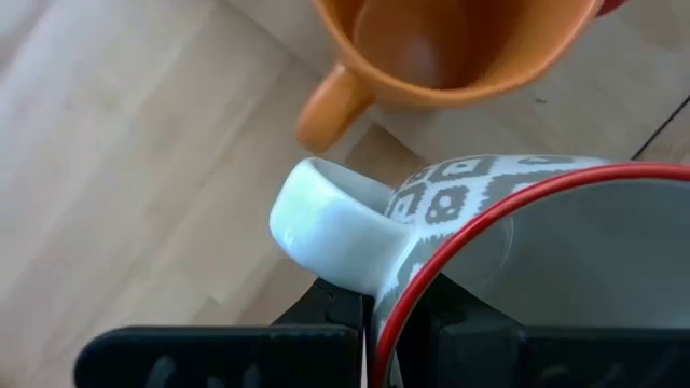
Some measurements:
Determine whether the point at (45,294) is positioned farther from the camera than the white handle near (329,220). yes
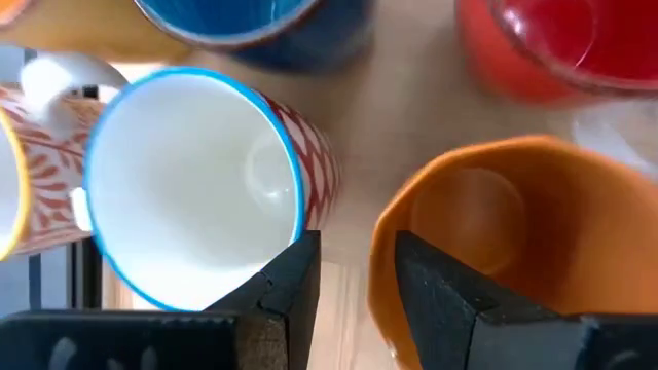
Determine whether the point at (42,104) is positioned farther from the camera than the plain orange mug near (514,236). no
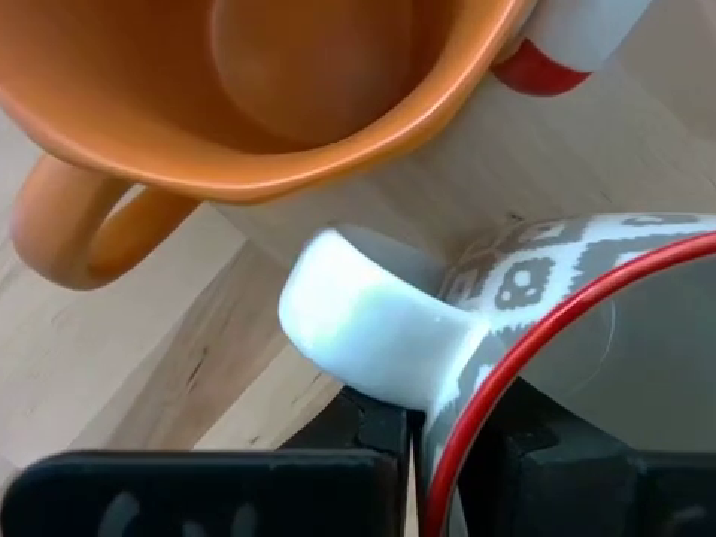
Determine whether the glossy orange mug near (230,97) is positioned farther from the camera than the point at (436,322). yes
